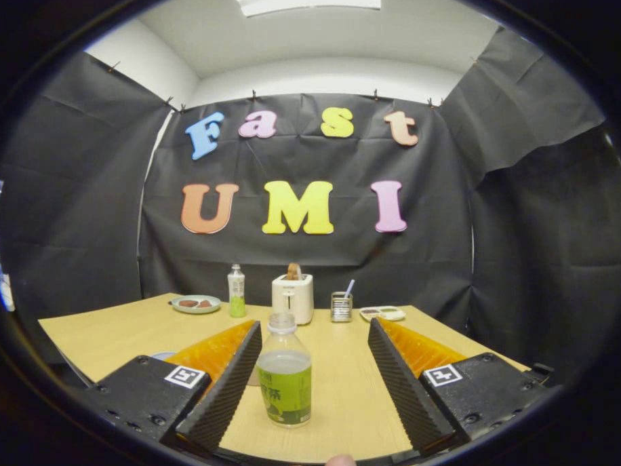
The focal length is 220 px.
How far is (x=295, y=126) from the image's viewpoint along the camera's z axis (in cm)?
107.2

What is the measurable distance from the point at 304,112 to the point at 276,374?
52.24 inches

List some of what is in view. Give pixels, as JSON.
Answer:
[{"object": "table", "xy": [100, 336]}]

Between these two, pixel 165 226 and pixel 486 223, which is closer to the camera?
pixel 486 223

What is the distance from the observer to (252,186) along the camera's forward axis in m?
1.029

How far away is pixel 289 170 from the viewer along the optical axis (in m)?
1.033

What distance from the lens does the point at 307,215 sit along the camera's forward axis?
0.987m

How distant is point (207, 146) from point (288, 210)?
0.705 m

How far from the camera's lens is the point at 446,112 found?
2.991 feet

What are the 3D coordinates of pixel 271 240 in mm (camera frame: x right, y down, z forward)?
(-176, 38, 974)

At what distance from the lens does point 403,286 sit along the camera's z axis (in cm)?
87.7

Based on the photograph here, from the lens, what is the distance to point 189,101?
133.1 centimetres

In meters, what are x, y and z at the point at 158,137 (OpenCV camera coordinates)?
(-1.074, -0.773, 1.105)

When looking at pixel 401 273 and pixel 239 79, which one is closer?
pixel 401 273

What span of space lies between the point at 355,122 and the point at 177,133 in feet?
3.810

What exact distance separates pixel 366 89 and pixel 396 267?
132.4cm

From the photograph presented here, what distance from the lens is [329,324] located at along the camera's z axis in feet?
2.081

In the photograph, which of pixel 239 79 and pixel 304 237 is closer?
pixel 304 237
